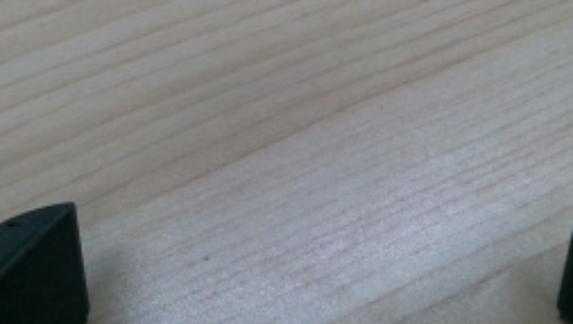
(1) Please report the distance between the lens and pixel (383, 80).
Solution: That's 112 mm.
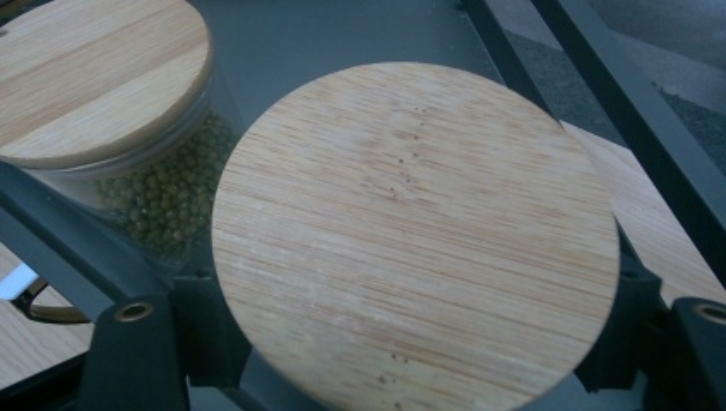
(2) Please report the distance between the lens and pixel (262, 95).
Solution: That's 199 mm.
